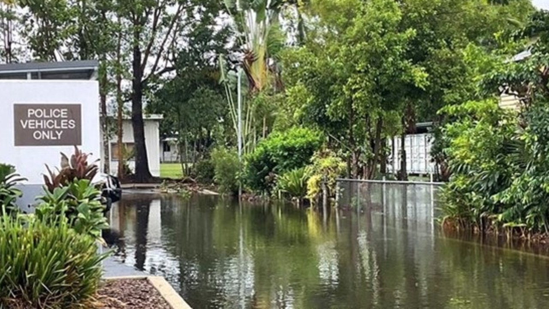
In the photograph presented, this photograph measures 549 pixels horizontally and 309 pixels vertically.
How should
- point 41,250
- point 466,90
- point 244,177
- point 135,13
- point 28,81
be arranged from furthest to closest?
point 135,13 > point 244,177 > point 466,90 > point 28,81 > point 41,250

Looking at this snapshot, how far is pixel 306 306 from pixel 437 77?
44.1 feet

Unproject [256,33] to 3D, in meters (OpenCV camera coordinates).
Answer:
(-0.86, -5.72, 34.44)

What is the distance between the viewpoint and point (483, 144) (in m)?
15.5

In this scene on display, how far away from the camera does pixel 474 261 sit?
1213cm

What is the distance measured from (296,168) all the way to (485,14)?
9100 mm

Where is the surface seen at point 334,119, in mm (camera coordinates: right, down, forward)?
(1873, -1073, 22656)

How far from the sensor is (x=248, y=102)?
36125mm

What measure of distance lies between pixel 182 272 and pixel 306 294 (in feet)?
8.76

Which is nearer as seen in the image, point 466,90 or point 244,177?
point 466,90

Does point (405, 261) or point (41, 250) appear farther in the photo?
point (405, 261)

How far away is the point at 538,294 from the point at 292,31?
1150 inches

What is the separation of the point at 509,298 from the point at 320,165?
15855 millimetres

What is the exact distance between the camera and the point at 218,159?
32875 mm

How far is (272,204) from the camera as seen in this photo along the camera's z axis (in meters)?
26.7

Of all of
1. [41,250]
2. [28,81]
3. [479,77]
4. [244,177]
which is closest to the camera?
[41,250]

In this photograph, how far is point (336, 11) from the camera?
22.0 metres

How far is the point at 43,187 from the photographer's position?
9367mm

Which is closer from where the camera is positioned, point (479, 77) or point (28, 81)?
point (28, 81)

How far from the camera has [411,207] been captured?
1900 cm

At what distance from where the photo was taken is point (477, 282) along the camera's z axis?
10.3 metres

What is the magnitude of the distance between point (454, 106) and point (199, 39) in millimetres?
25866

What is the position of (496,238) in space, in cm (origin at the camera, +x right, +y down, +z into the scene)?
(458, 174, 1503)
